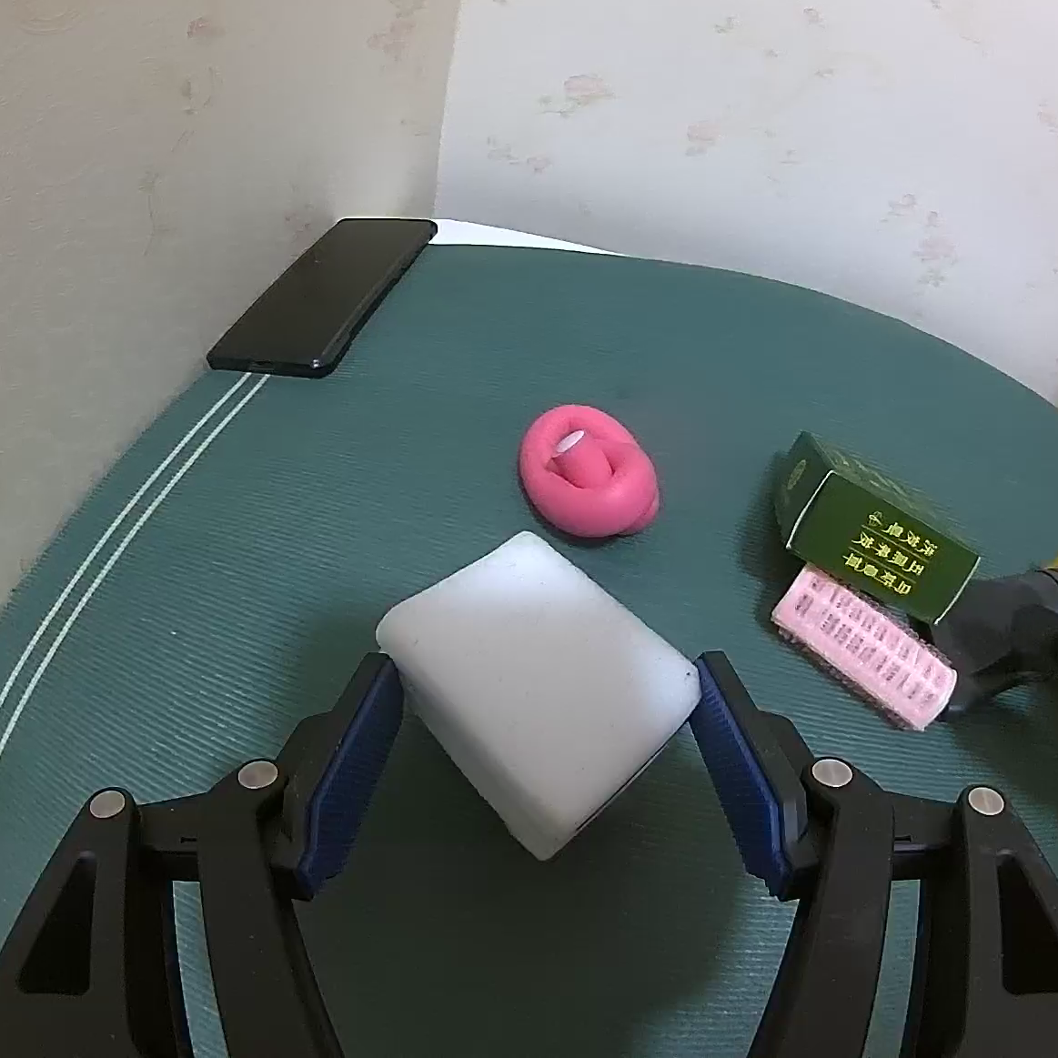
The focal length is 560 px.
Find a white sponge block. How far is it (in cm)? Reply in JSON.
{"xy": [538, 681], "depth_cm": 10.5}
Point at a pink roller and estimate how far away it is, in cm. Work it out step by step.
Location: (589, 477)
Opposite edges: (538, 511), (635, 440)
Size in the image = sqrt((635 - 538)^2 + (511 - 440)^2) = 120 px
Actual size ≈ 4.2 cm
Distance from the camera = focal length * actual size / size in the image = 560 * 4.2 / 120 = 19.6 cm
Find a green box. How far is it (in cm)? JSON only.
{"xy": [851, 521], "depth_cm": 15.9}
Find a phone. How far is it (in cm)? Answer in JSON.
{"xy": [306, 320], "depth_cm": 25.2}
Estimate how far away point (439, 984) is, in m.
0.101
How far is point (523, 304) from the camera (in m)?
0.278
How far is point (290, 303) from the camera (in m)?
0.261
